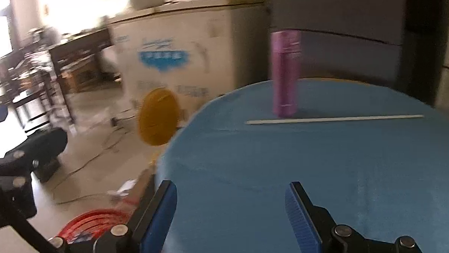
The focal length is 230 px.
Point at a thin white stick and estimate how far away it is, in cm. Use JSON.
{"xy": [334, 119], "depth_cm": 56.2}
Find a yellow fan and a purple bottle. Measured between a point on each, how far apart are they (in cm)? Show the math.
Yellow fan: pixel (157, 118), depth ≈ 124.0 cm
Purple bottle: pixel (286, 73), depth ≈ 52.2 cm
Offset across the image ≈ 52.9 cm
Depth offset = 124.0 - 52.2 = 71.8 cm
Total distance = √(offset across the image² + depth offset²) = √(52.9² + 71.8²) = 89.2 cm
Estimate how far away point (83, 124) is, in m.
1.94
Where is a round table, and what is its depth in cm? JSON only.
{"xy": [357, 186], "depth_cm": 35.6}
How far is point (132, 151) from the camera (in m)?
1.53
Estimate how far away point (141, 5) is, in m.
1.36
